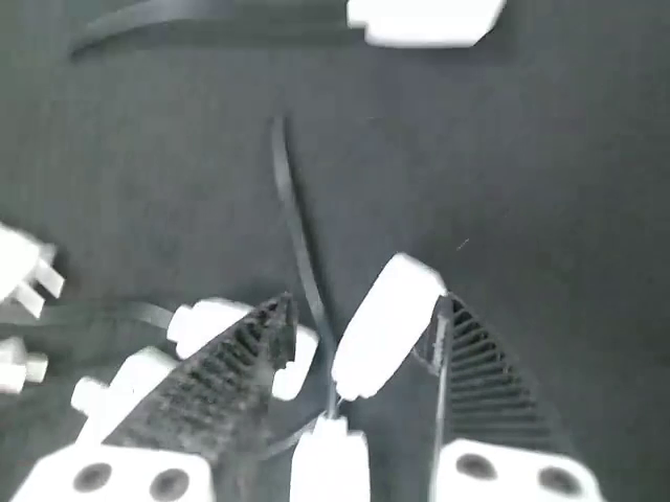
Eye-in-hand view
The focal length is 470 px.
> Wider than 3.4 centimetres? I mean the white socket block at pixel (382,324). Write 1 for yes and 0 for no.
0
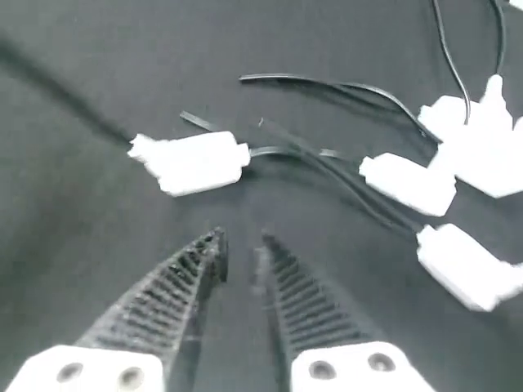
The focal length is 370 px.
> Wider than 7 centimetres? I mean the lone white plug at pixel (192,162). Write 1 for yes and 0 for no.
0
